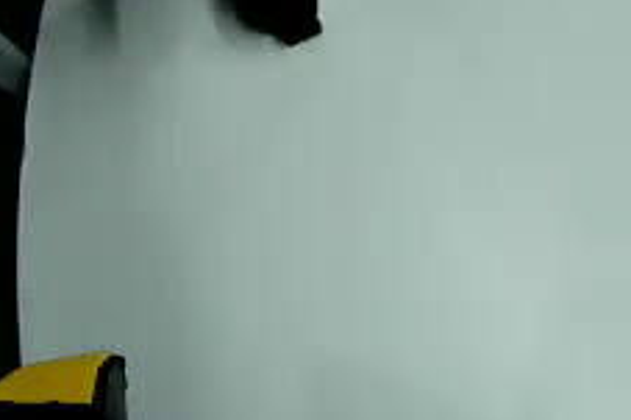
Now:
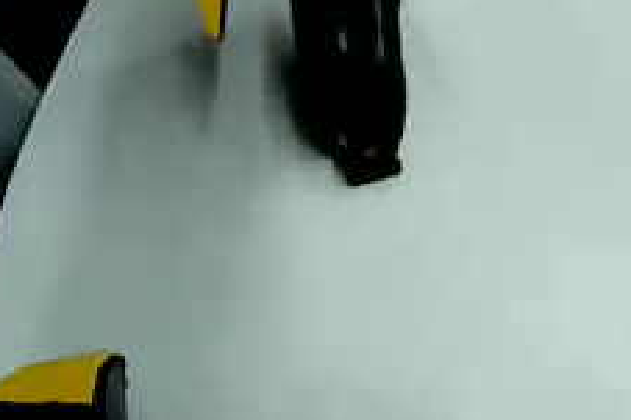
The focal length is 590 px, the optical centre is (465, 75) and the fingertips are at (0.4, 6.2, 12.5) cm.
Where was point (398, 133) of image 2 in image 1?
[316, 6]
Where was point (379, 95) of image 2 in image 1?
out of view
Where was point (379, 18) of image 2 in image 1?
out of view
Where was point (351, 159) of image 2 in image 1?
[286, 30]
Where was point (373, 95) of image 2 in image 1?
out of view
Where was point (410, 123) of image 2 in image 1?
[321, 7]
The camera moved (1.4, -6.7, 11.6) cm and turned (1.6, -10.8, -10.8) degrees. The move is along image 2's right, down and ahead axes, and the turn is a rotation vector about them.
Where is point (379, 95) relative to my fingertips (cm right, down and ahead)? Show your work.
Match in image 1: out of view, so can't triangulate
Depth by eye ~ 24.0 cm
Right of the camera = (x - centre x) * depth / focal length = (379 - 465) * 24.0 / 590 = -3.5 cm
Down from the camera = (y - centre y) * depth / focal length = (95 - 75) * 24.0 / 590 = 0.8 cm
From the fingertips = (right, down, depth) - fingertips = (-3.5, 0.8, 24.0) - (0.4, 6.2, 12.5) = (-3.9, -5.4, 11.5) cm
Would closing now pinch that exact spot? no
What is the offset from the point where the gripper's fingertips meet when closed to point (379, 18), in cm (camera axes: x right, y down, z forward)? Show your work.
Match in image 1: out of view, so can't triangulate
Depth by eye ~ 24.0 cm
Right of the camera = (x - centre x) * depth / focal length = (379 - 465) * 24.0 / 590 = -3.5 cm
Down from the camera = (y - centre y) * depth / focal length = (18 - 75) * 24.0 / 590 = -2.3 cm
From the fingertips = (right, down, depth) - fingertips = (-3.5, -2.3, 24.0) - (0.4, 6.2, 12.5) = (-3.9, -8.5, 11.5) cm
Would closing now pinch that exact spot? no
